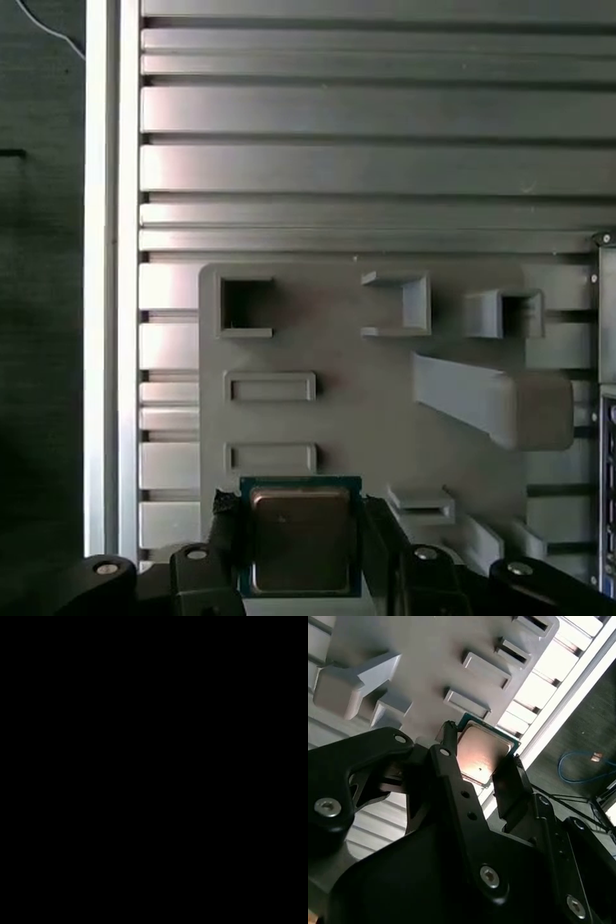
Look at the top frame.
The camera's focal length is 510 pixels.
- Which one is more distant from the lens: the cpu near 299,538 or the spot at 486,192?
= spot at 486,192
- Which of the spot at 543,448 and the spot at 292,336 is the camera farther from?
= spot at 292,336
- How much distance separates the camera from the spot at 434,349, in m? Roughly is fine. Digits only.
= 0.34
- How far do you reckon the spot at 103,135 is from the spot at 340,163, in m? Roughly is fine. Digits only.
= 0.16
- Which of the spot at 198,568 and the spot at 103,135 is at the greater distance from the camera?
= spot at 103,135
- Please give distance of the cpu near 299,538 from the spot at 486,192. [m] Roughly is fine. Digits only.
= 0.28
